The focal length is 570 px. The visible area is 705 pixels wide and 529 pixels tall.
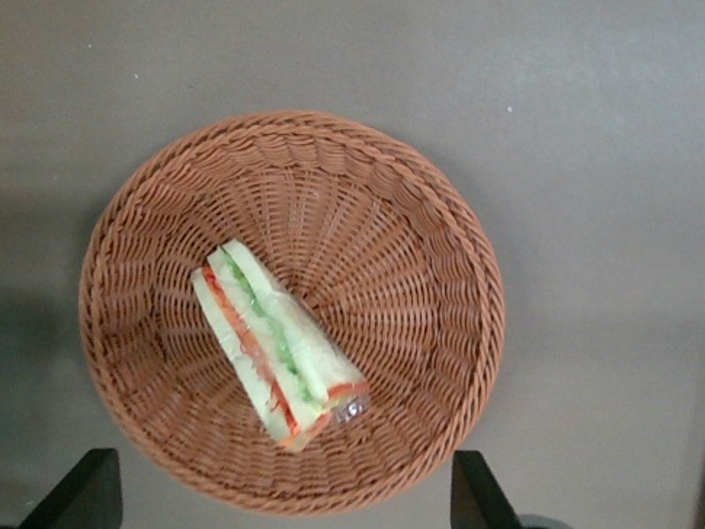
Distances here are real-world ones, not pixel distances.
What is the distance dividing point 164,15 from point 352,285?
0.23 meters

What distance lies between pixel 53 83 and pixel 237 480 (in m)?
0.32

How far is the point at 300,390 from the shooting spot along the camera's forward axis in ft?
1.07

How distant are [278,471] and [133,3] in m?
0.36

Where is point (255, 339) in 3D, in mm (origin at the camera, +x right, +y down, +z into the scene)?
(-61, 47, 352)

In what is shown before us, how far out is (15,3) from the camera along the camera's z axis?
390mm

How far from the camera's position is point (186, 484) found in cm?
41.3

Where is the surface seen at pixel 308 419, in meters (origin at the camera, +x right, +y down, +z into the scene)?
(-0.025, 0.088, 0.319)

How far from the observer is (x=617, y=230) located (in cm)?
42.3

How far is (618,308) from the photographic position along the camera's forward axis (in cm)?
43.7

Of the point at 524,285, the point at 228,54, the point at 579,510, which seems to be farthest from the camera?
the point at 579,510

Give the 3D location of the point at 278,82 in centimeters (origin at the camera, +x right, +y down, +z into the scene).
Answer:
(-5.3, -12.9, 40.0)

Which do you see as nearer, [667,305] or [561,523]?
[667,305]

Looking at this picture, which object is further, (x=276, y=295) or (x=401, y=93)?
(x=401, y=93)

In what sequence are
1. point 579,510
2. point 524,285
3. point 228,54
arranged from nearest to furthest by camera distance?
point 228,54
point 524,285
point 579,510

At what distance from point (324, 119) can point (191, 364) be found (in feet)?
0.71

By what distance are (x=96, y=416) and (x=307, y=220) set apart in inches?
9.79

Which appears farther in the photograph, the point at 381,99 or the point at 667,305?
the point at 667,305

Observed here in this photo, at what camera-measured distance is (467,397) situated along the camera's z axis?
1.279ft

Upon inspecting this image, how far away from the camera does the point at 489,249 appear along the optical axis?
1.207 ft

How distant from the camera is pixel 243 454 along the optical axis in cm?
43.8

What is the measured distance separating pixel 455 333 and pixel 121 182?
272mm

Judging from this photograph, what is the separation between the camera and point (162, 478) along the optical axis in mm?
475
